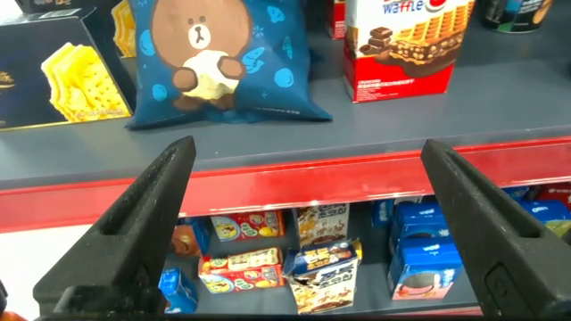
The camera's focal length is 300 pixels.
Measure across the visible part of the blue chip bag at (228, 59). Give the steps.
Actual size ≈ 14.9 cm
Edges: (137, 64), (308, 56)
Size in pixels = √((308 - 137)² + (64 - 56)²) = 171 px
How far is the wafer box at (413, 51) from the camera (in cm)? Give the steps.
Actual size ≈ 10.4 cm
Edges: (344, 51), (459, 51)
Size in pixels = 459 - 344 = 115 px
Depth = focal length · actual size / size in pixels = 300 · 10.4 / 115 = 27.1 cm
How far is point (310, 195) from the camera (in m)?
0.256
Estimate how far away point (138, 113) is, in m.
0.274
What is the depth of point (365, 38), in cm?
26.1
